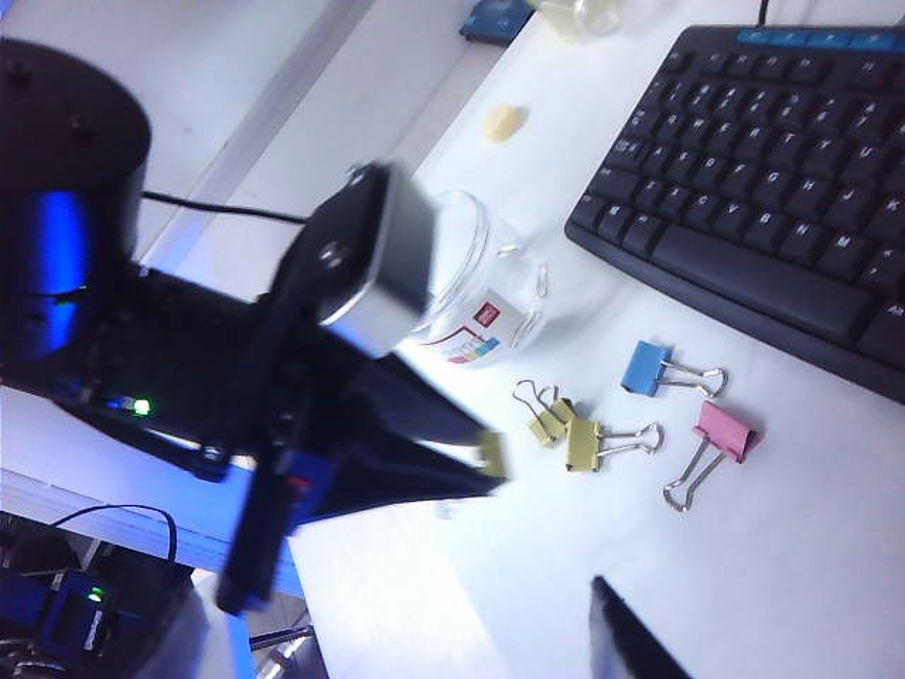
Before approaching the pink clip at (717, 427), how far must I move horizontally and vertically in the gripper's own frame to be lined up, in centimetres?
right: 11.8 cm / down: 9.9 cm
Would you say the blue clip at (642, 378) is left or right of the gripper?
right
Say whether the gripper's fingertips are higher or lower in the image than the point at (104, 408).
lower
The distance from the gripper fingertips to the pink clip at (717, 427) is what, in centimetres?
22.1 cm
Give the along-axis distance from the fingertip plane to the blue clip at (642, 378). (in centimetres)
20.3 cm
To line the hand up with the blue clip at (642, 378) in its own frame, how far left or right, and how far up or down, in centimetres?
right: 9.5 cm / down: 10.3 cm
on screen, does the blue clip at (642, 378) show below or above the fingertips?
above
